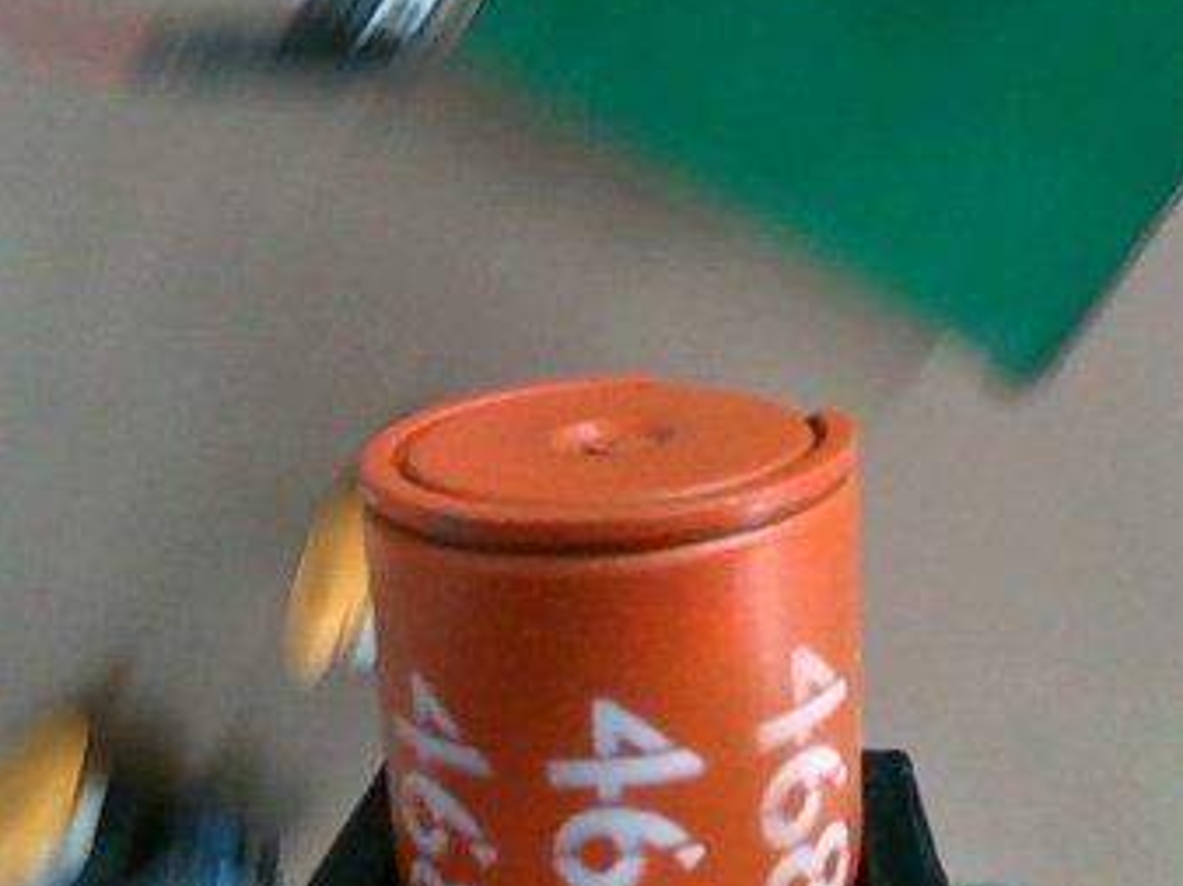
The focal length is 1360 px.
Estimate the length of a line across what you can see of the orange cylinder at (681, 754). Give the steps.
Real size ≈ 4.2 cm
Edges: (386, 758), (858, 752)
Apparent size = √((858 − 386)² + (758 − 752)²) = 472 px
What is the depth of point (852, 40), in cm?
26.2
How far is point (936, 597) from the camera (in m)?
0.418
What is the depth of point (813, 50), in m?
0.261
